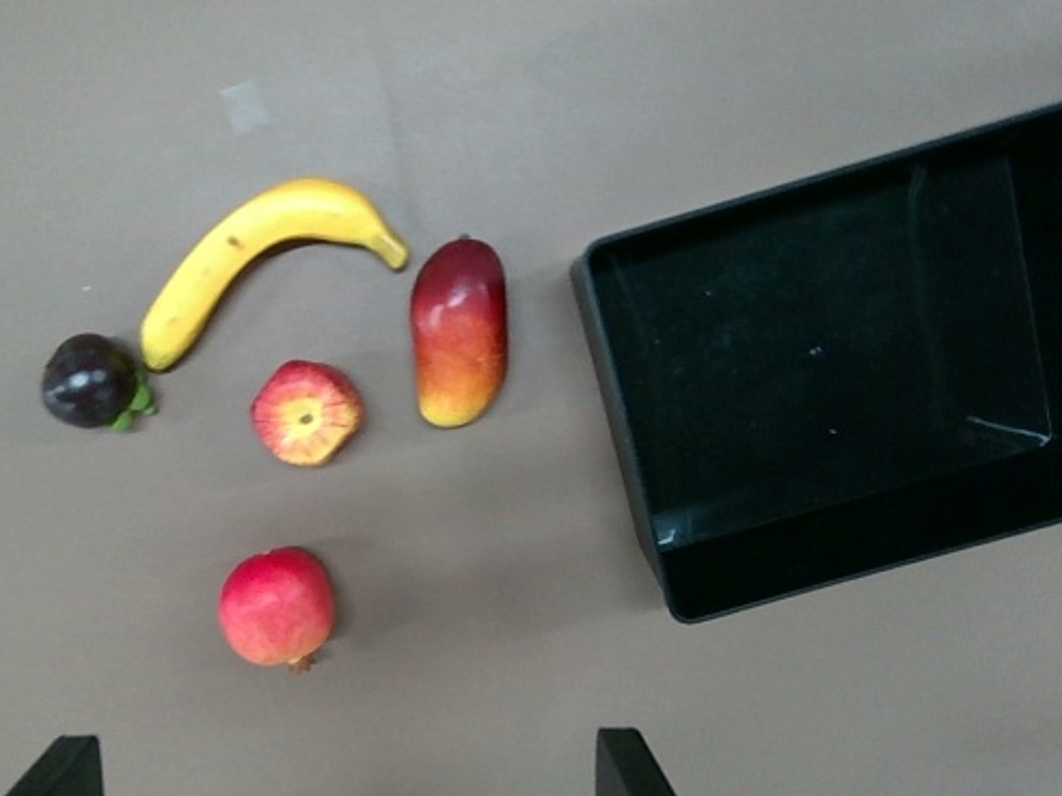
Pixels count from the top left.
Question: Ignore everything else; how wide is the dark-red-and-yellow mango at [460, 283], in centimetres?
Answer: 5.9 cm.

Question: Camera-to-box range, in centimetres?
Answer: 57.8 cm.

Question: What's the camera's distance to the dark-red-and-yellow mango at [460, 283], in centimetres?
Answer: 51.9 cm.

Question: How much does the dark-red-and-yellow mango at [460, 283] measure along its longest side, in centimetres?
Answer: 12.0 cm.

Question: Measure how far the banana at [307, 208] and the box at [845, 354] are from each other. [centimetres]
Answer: 38.0 cm.

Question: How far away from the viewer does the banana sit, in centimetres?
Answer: 52.9 cm.

